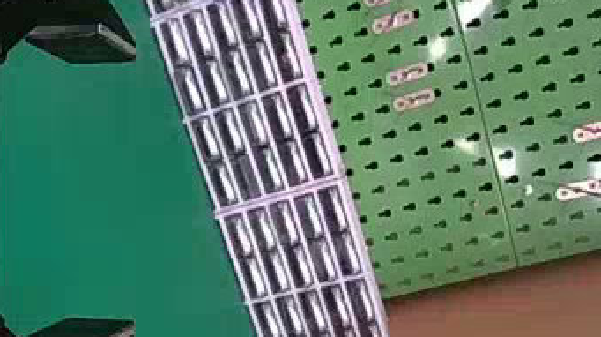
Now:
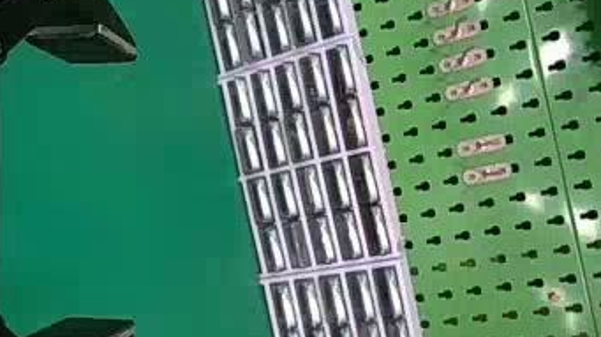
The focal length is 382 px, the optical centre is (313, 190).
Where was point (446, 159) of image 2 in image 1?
[377, 90]
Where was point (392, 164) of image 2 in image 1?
[328, 100]
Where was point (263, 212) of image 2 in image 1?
[210, 150]
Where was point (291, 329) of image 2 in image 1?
[248, 255]
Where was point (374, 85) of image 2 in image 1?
[305, 23]
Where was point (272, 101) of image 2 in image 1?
[207, 41]
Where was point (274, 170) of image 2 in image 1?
[216, 108]
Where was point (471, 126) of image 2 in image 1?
[397, 57]
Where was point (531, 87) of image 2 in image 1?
[446, 17]
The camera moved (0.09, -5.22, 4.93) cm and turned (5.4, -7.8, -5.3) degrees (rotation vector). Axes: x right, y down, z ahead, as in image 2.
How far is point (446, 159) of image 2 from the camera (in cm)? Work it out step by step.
Match in image 1: (377, 90)
Lens distortion: small
Corrected for the turn = (377, 90) rotated by (-5.4, 7.8, 5.3) degrees = (438, 134)
Shift in y = 134 − 159 = -25 px
Pixels from centre = 134 − 190 = -56 px
Depth = (focal length × move down − pixels from centre × move ahead) / shift = (382 × (-5.22) − (-56) × 4.93) / (-25) = (-1994.04 − (-276.08)) / (-25) = -1717.96 / (-25) = 68.7 cm
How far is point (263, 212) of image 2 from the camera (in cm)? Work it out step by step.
Match in image 1: (210, 150)
Lens distortion: small
Corrected for the turn = (210, 150) rotated by (-5.4, 7.8, 5.3) degrees = (267, 180)
Shift in y = 180 − 212 = -32 px
Pixels from centre = 180 − 190 = -10 px
Depth = (focal length × move down − pixels from centre × move ahead) / shift = (382 × (-5.22) − (-10) × 4.93) / (-32) = (-1994.04 − (-49.3)) / (-32) = -1944.74 / (-32) = 60.8 cm
